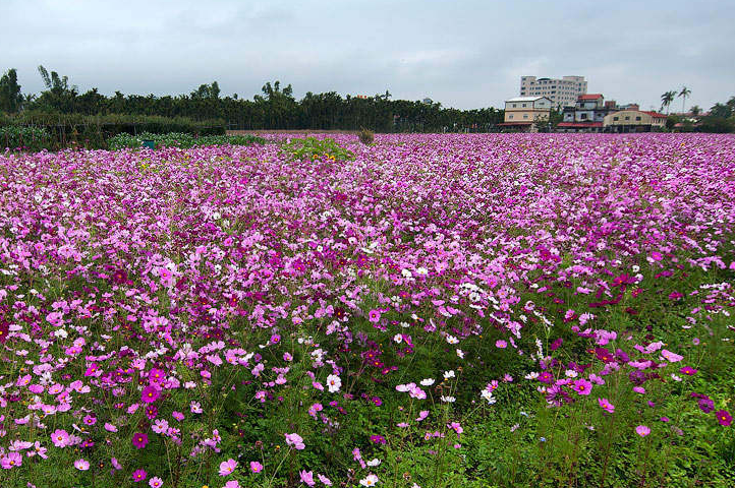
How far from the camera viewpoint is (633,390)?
3.32m

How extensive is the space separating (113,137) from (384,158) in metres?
10.5

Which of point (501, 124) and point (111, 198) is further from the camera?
point (501, 124)

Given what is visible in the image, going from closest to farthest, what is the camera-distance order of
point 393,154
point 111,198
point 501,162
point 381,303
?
point 381,303 < point 111,198 < point 501,162 < point 393,154

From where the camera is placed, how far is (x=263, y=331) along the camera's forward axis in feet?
11.4

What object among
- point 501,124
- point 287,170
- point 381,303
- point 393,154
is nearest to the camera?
point 381,303

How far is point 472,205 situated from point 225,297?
4623mm

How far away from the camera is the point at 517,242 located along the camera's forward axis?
5.30 metres

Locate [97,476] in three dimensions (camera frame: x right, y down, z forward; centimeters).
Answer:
(-132, 114, 241)

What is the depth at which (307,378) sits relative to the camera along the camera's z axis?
10.2 ft

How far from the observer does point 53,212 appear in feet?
17.7

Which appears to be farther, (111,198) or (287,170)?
(287,170)

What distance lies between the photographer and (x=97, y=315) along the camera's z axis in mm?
3226

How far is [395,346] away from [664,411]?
1812mm

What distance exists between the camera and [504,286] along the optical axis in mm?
4255

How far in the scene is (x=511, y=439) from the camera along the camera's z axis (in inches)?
132

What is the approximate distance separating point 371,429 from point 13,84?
56.6 m

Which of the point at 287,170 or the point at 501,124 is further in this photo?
the point at 501,124

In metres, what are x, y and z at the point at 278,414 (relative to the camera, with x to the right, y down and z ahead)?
(-0.54, 1.02, 3.09)

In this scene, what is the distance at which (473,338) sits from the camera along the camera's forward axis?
4.07m

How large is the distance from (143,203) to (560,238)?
14.7ft

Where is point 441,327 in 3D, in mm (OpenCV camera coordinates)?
(505, 598, 3837)

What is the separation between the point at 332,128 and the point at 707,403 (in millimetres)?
52123
